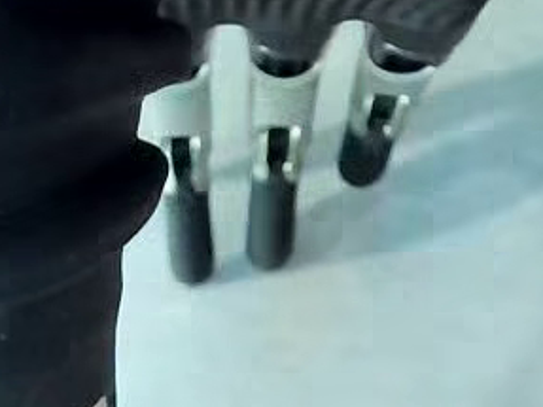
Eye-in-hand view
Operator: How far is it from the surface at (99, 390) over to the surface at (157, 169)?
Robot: 2.9 cm
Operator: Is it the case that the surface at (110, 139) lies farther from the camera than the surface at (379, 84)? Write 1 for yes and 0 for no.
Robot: 0
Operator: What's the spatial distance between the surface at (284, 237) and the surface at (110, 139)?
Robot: 12.5 cm
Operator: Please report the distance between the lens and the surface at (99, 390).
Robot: 7.1 cm
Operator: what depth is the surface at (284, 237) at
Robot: 18.5 cm
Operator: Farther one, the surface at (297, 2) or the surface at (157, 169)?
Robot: the surface at (297, 2)
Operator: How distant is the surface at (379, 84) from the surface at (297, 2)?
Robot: 5.4 cm
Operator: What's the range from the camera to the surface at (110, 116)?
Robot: 6.3 cm
